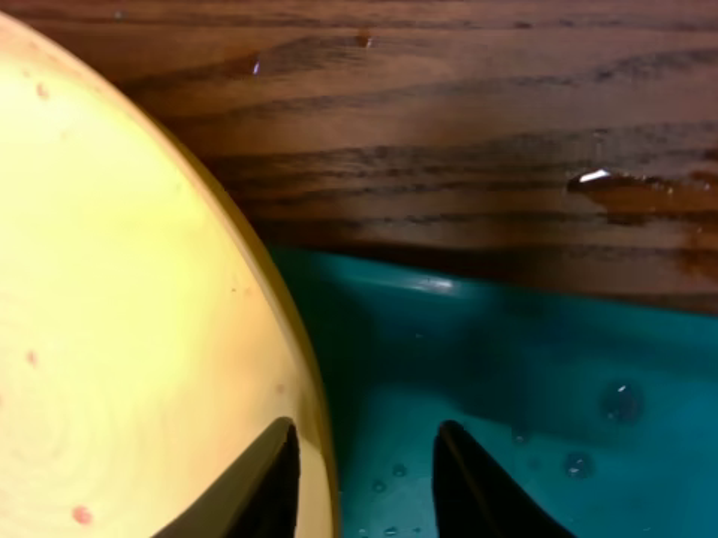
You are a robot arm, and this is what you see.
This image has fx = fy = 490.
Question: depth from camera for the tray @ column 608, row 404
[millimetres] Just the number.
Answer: 98

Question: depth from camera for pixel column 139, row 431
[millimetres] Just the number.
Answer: 112

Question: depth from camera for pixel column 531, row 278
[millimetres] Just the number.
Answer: 102

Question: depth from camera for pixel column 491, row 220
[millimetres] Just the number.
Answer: 102

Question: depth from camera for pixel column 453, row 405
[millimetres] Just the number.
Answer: 106

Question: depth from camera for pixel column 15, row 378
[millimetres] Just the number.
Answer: 119

